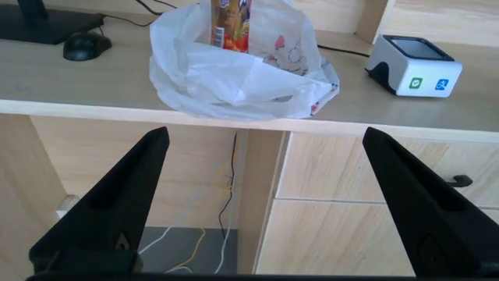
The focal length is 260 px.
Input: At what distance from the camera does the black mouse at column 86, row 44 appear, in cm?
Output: 41.8cm
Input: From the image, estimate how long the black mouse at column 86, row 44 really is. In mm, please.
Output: 77mm
